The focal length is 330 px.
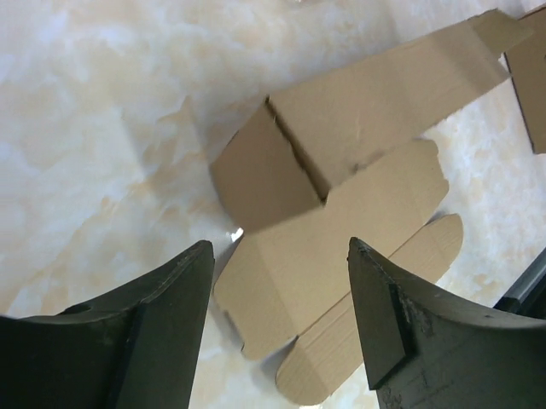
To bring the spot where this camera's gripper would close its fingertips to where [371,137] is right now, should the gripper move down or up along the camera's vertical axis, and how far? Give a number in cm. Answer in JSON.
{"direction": "up", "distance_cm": 5.1}

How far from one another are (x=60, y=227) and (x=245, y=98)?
140 millimetres

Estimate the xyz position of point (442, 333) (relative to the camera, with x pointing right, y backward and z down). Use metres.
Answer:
(0.030, -0.061, 0.024)

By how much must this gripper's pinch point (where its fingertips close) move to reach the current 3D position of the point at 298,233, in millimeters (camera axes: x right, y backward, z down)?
(15, -103, 2)

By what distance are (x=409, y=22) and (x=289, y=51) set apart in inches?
6.34

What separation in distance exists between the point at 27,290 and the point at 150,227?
0.219ft

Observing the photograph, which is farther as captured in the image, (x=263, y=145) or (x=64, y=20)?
(x=64, y=20)

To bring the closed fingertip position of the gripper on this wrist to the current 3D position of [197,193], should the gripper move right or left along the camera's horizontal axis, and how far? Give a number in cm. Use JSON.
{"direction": "left", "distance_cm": 5.2}

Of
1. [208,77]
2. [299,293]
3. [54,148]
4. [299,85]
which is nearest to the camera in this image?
[299,85]

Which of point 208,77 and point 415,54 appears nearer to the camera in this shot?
point 415,54

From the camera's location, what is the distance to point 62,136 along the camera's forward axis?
0.580 ft

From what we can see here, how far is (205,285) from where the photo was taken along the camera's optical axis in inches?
5.18

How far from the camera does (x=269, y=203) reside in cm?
17.7

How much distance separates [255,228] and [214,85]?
10.1 cm

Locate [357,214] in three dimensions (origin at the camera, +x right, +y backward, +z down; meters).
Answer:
(0.068, -0.284, 0.008)

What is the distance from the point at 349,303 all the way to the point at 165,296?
21.5 centimetres

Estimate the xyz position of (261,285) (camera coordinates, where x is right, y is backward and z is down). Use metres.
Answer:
(-0.011, -0.234, 0.057)

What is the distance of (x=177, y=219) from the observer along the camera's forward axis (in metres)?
0.206

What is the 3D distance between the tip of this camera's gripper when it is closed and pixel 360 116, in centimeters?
7.3

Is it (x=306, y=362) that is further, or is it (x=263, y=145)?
(x=306, y=362)

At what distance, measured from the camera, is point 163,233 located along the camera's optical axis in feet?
0.661

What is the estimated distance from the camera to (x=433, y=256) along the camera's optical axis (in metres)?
0.323

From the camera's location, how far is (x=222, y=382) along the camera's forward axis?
21.6 cm

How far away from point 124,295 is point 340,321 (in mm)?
218

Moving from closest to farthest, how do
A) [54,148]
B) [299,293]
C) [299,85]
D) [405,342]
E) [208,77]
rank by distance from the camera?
1. [405,342]
2. [299,85]
3. [54,148]
4. [208,77]
5. [299,293]

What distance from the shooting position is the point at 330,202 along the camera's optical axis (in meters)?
0.270

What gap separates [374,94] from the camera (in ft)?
0.545
